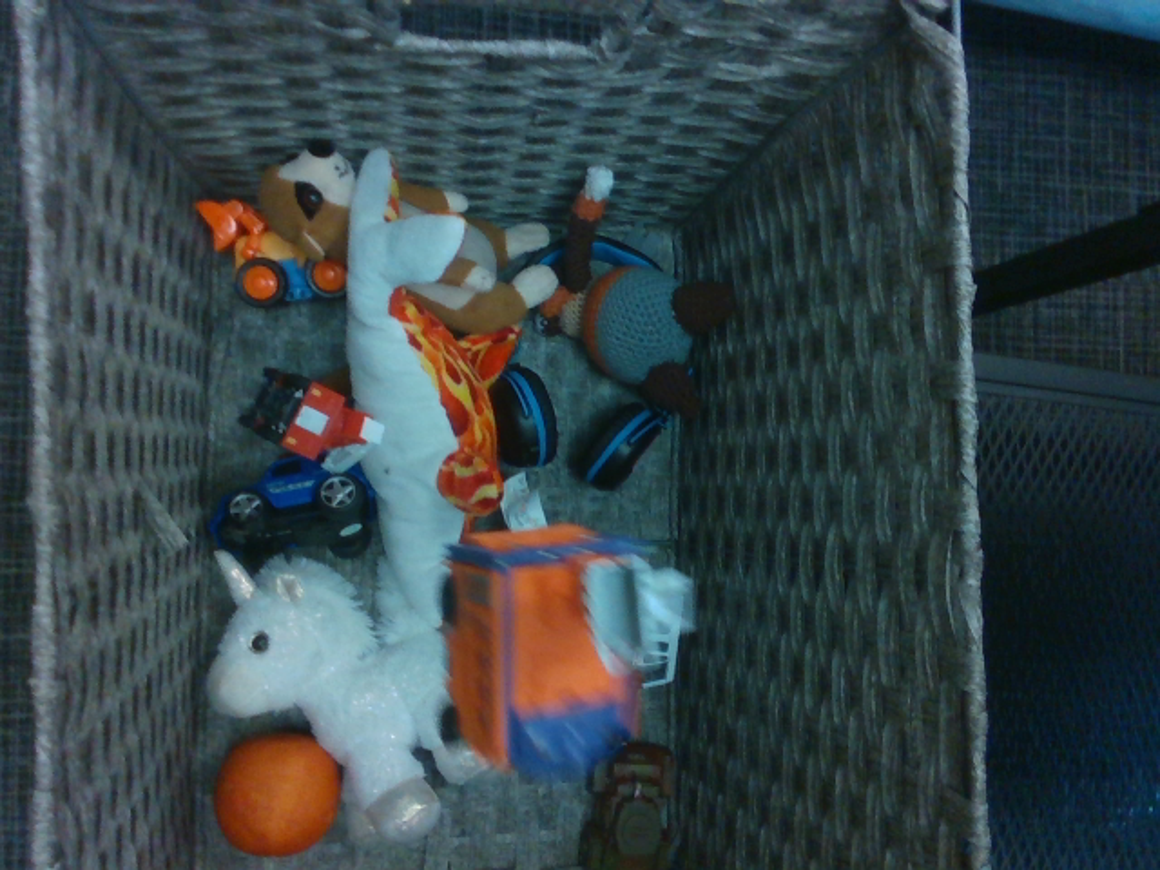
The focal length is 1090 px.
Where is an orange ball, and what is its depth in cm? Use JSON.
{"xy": [276, 794], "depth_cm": 67.3}
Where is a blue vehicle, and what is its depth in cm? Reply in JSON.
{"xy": [299, 508], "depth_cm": 69.2}
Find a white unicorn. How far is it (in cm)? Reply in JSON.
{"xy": [319, 671], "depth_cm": 69.5}
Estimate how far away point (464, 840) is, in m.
0.76
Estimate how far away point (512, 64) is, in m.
0.52
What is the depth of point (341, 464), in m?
0.69
